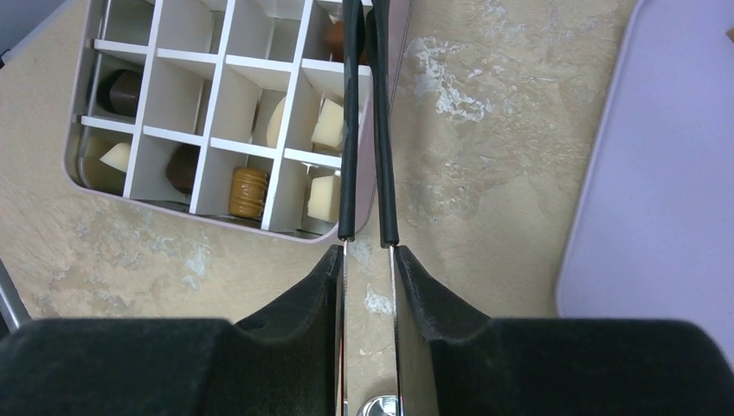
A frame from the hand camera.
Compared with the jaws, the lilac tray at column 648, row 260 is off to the right.
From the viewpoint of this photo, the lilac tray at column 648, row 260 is twenty-one centimetres away.
